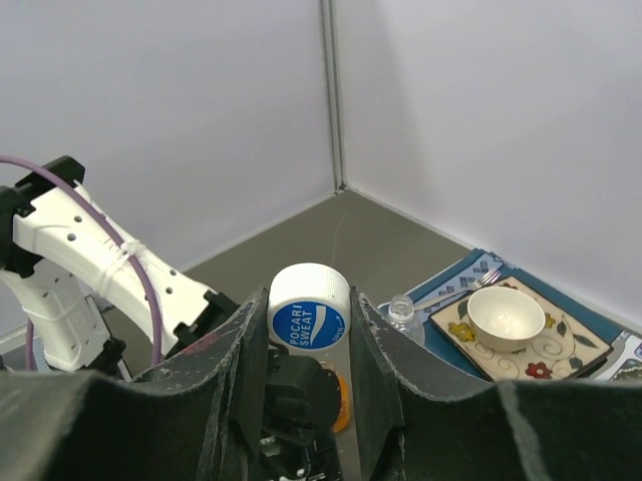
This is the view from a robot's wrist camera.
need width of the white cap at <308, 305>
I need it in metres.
0.027 metres

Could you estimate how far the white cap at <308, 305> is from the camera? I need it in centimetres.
12.7 centimetres

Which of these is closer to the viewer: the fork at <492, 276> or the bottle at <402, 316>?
the bottle

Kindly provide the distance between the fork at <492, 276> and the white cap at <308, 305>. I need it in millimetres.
757 millimetres

